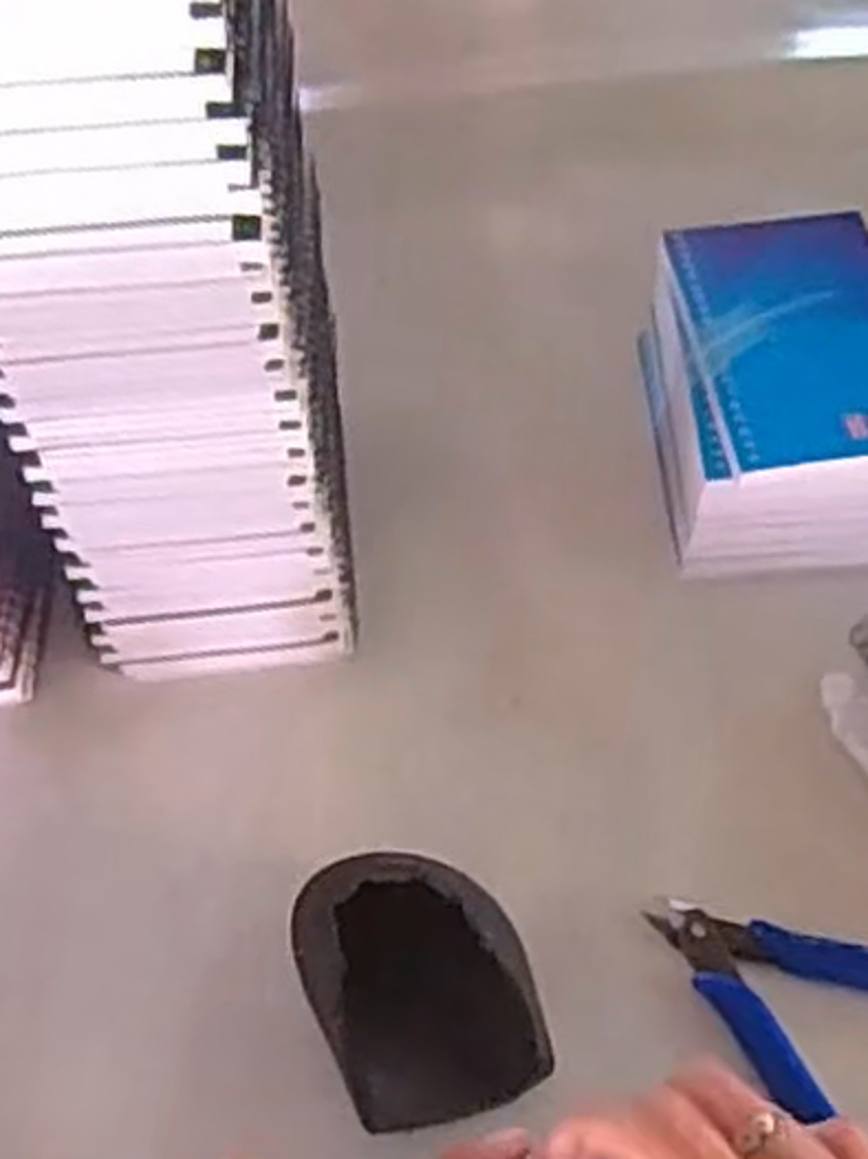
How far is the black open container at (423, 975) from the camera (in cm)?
44.2
